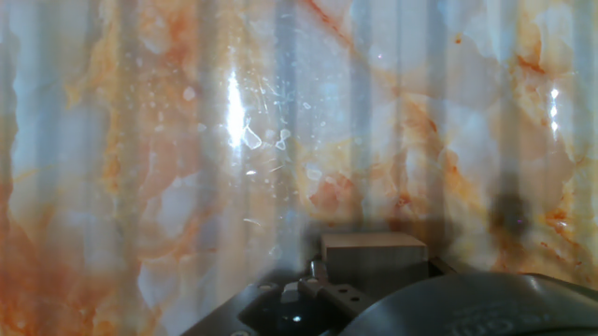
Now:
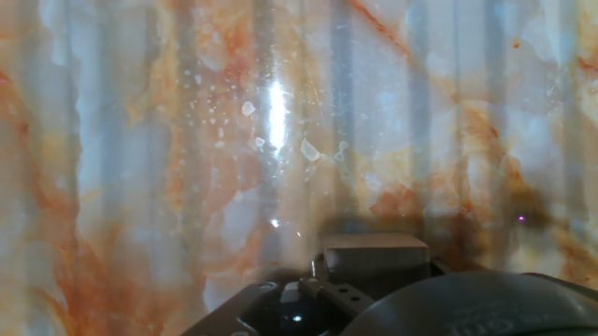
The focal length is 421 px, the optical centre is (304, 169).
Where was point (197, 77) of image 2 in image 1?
[138, 59]
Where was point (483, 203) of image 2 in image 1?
[420, 195]
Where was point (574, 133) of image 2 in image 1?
[511, 129]
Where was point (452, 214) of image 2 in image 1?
[390, 205]
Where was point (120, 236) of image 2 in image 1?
[53, 219]
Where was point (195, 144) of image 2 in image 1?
[134, 127]
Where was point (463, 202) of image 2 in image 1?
[401, 193]
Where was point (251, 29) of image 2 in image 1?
[195, 14]
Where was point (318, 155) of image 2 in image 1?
[259, 143]
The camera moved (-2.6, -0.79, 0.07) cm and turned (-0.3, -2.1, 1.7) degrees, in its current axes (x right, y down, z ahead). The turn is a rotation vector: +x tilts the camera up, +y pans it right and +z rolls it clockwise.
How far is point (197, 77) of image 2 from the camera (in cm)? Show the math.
Same point in image 1: (138, 59)
Lens distortion: small
With the camera's turn undone = (138, 59) rotated by (0.3, 2.1, -1.7) degrees = (152, 63)
Shift in x = 152 - 197 = -45 px
Pixels from centre = 152 - 304 = -152 px
Depth = (focal length · move right - pixels from centre · move ahead) / shift = (421 · (-2.6) - (-152) · 0.07) / (-45) = (-1094.6 - (-10.64)) / (-45) = -1083.96 / (-45) = 24.1 cm
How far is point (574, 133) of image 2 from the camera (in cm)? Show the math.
Same point in image 1: (511, 129)
Lens distortion: small
With the camera's turn undone = (511, 129) rotated by (0.3, 2.1, -1.7) degrees = (529, 120)
Shift in x = 529 - 574 = -45 px
Pixels from centre = 529 - 304 = 225 px
Depth = (focal length · move right - pixels from centre · move ahead) / shift = (421 · (-2.6) - 225 · 0.07) / (-45) = (-1094.6 - 15.75) / (-45) = -1110.35 / (-45) = 24.7 cm
